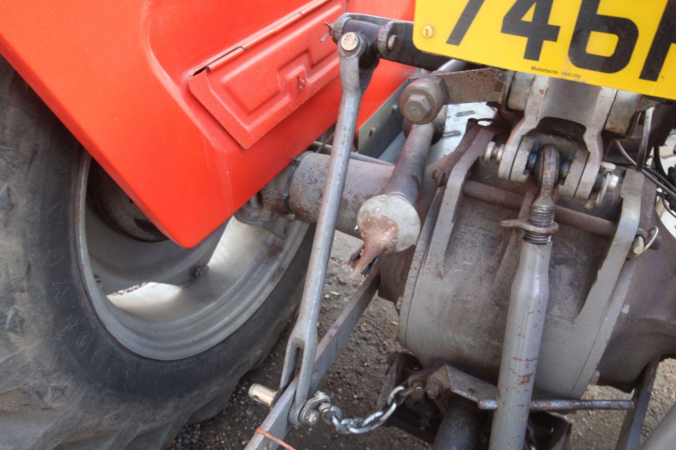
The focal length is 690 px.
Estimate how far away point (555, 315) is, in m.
0.846
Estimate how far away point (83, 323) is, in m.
0.810
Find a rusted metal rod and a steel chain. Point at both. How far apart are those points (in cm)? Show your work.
Rusted metal rod: pixel (558, 216), depth: about 83.0 cm
Steel chain: pixel (361, 422), depth: about 88.0 cm
Gap across the image: about 35.1 cm
Depth gap = 88.0 - 83.0 = 5.0 cm
Straight-line distance = sqrt(gap across the image^2 + depth gap^2) = sqrt(35.1^2 + 5.0^2) = 35.5 cm
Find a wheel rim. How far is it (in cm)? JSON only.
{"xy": [182, 278], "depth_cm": 116.7}
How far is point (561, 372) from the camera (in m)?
0.871
